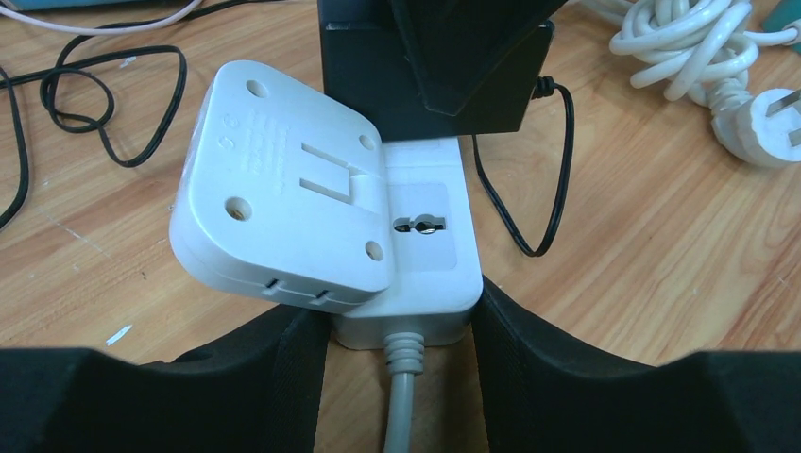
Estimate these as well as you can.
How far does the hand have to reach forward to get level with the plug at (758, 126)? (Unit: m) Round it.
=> 0.07 m.
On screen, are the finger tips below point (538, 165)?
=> Yes.
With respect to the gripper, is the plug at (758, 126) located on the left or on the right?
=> Right.
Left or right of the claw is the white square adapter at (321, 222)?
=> Left.
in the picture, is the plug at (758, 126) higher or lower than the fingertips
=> Higher.
